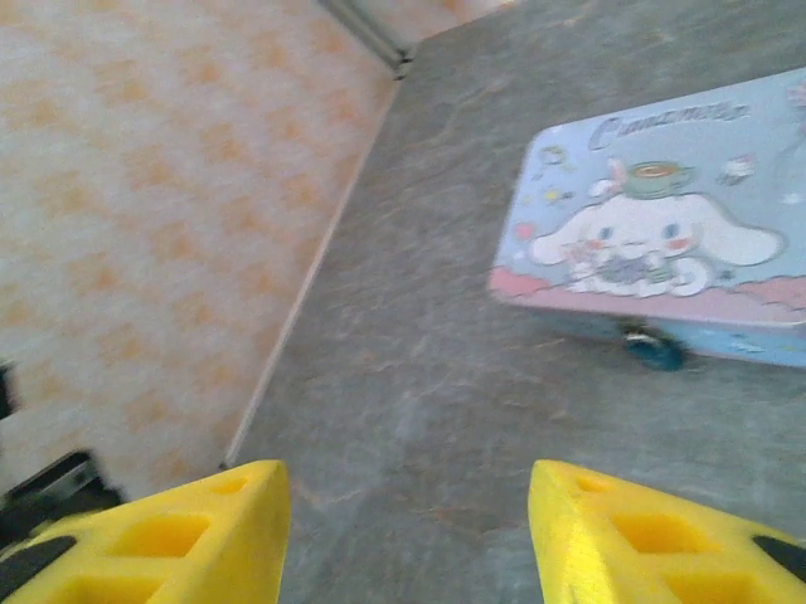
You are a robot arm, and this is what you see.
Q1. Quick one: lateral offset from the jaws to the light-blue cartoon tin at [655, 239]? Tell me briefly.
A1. Roughly 12.6 cm right for the light-blue cartoon tin at [655, 239].

